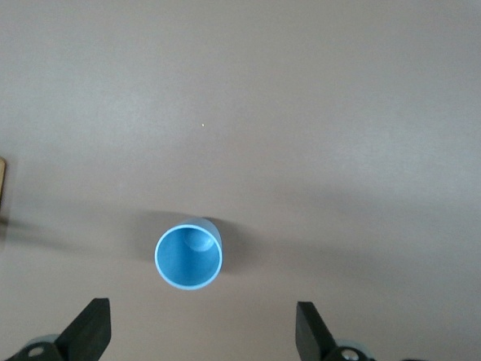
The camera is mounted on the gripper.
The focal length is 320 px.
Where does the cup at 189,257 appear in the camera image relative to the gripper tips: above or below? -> In the camera image, the cup at 189,257 is above the gripper tips.
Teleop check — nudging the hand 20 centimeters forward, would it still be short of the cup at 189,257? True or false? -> true
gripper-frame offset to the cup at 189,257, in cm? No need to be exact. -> You'd move 4 centimeters to the left, 5 centimeters down and 28 centimeters forward.
